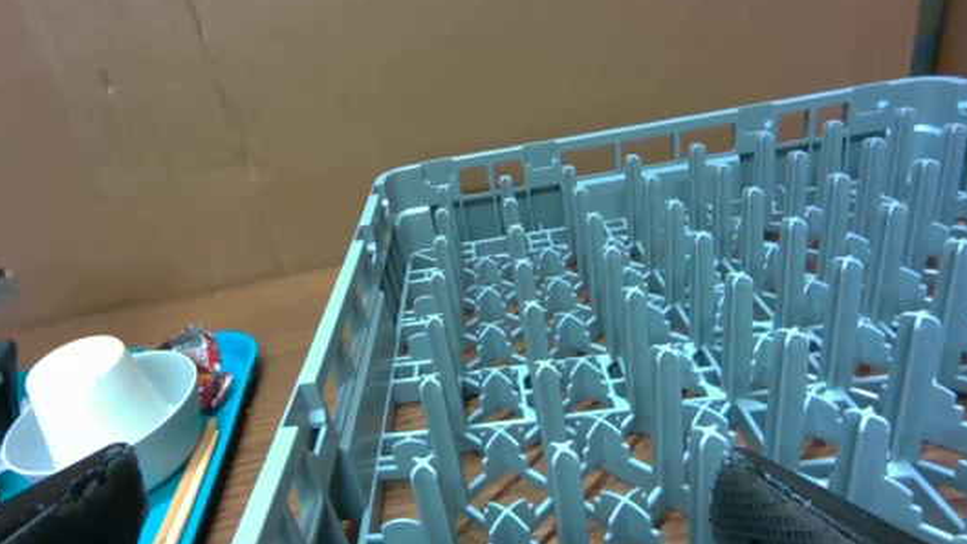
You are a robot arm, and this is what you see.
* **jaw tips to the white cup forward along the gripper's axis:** 21.2 cm
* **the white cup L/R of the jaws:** Left
